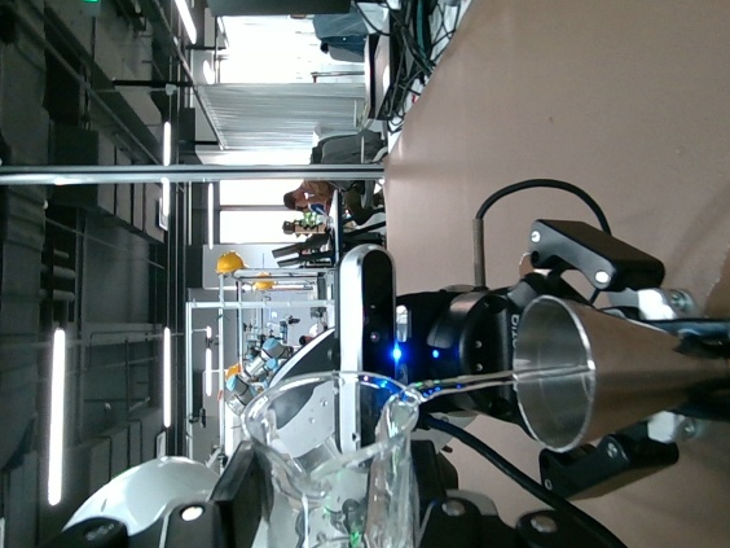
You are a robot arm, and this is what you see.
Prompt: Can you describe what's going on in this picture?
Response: In a sideways view of a large workspace, a robot gripper tips a clear glass container toward a metallic cup held by another gripper, with people and lab equipment in the background.

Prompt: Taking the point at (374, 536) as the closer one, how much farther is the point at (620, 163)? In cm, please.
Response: 24.6 cm

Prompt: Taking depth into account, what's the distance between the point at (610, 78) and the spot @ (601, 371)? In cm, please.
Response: 34.3 cm

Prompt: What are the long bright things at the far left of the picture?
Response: ceiling lights

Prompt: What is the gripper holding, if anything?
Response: a clear glass container with a spout

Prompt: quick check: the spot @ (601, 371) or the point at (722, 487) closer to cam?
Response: the spot @ (601, 371)

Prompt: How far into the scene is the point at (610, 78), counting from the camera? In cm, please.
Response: 40.0 cm

